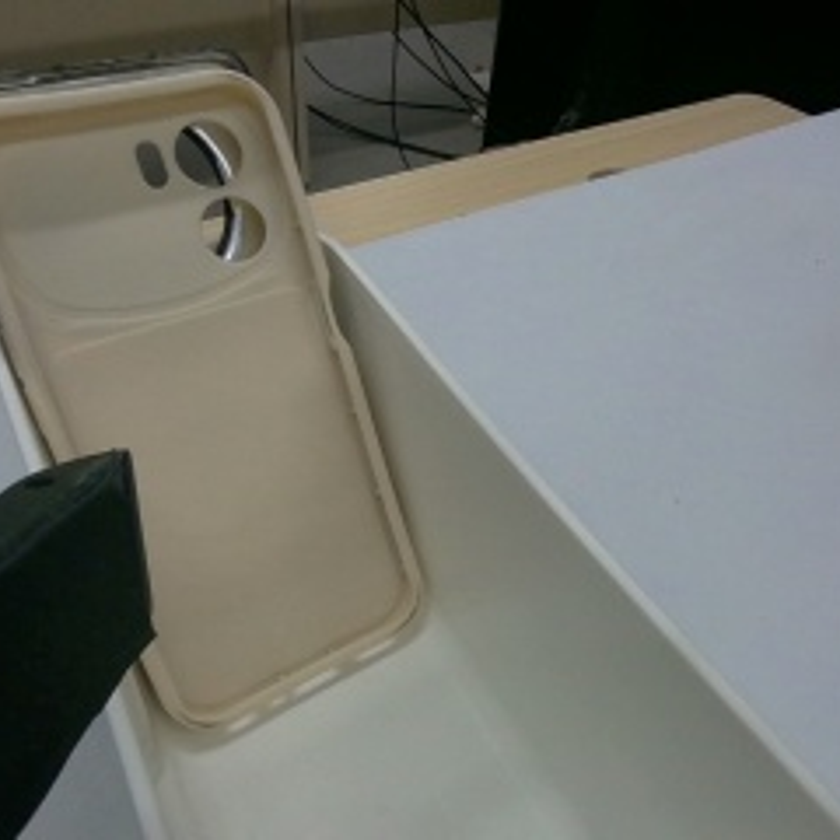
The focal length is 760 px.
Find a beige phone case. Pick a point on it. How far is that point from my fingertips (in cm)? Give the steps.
Where the fingertips would meet: pixel (523, 464), depth ≈ 11.2 cm
Beige phone case: pixel (124, 180), depth ≈ 19.6 cm
Forward = object depth − fingertip depth = 19.6 − 11.2 = 8.4 cm
Right of the fingertips ≈ -9.5 cm
Down from the fingertips ≈ -6.9 cm
Straight-line distance = √(forward² + right² + down²) = √(8.4² + (-9.5)² + (-6.9)²) = 14.4 cm
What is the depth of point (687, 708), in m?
0.142
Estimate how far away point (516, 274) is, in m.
0.396
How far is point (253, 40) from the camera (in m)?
1.551
